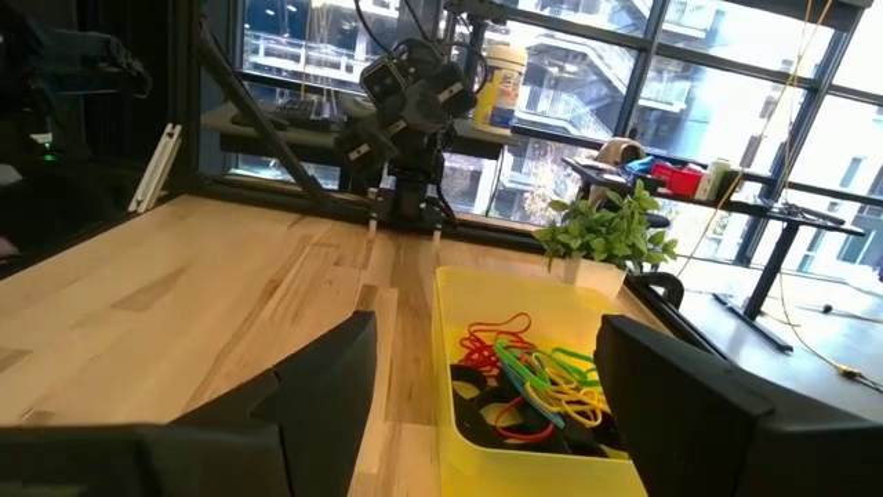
**How much more must the gripper move forward for its fingers to be level with the yellow bin at 479,296? In centimeters, please. Round it.**
34 cm

